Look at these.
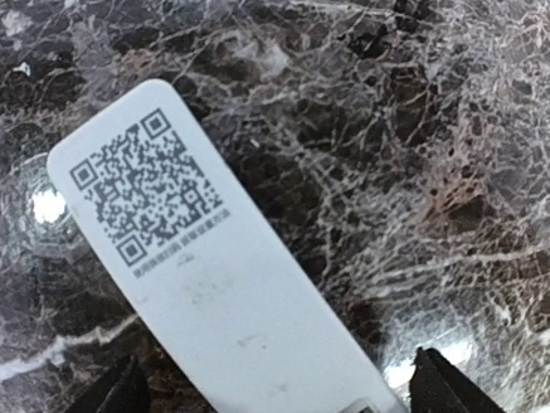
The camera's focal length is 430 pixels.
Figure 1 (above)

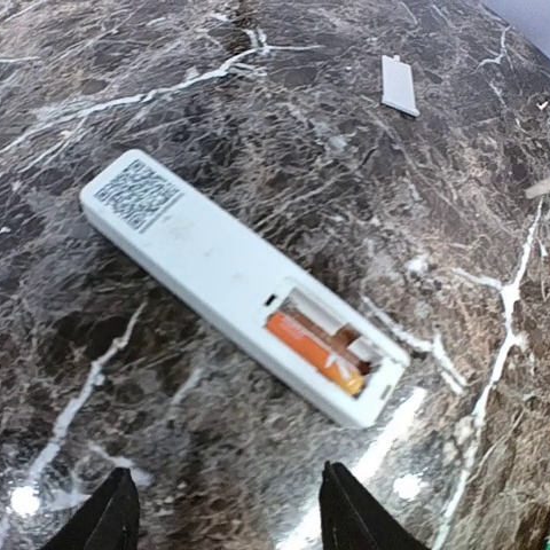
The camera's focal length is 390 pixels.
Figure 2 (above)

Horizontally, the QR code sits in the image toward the left.
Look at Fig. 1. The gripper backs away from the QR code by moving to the right.
